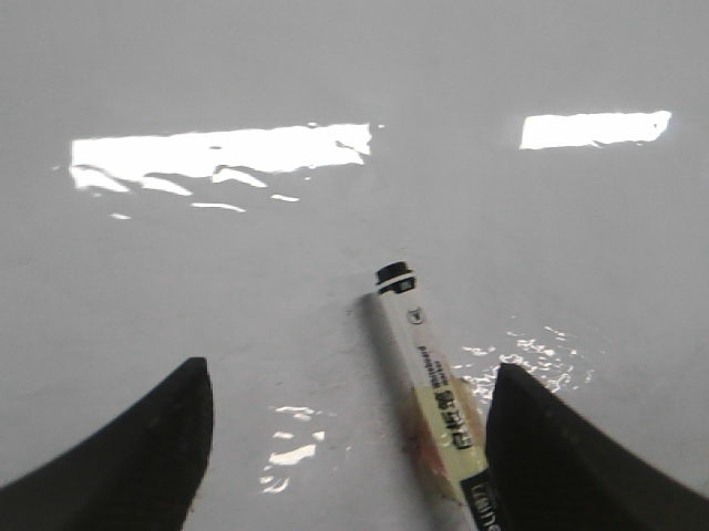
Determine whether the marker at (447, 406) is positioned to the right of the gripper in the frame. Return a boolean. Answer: true
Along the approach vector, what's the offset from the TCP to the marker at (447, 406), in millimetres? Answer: 66
